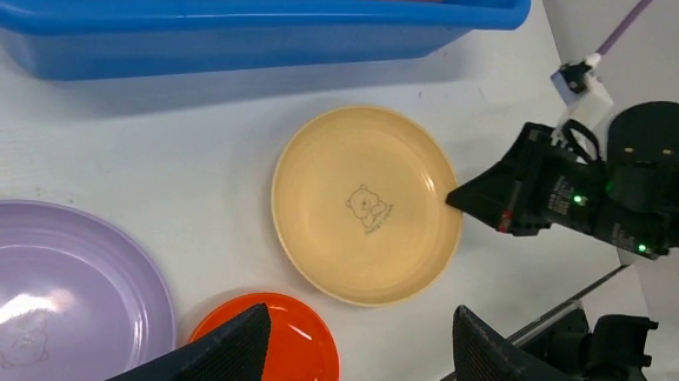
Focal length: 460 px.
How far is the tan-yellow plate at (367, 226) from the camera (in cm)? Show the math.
Real size ≈ 20.1 cm
Opposite edges: (335, 111), (398, 301)
Apparent size = √((398 - 335)² + (301 - 111)²) = 200 px
Depth = focal length × real size / apparent size = 460 × 20.1 / 200 = 46.2 cm
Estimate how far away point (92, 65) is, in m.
0.350
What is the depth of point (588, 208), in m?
0.377
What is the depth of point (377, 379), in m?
0.500
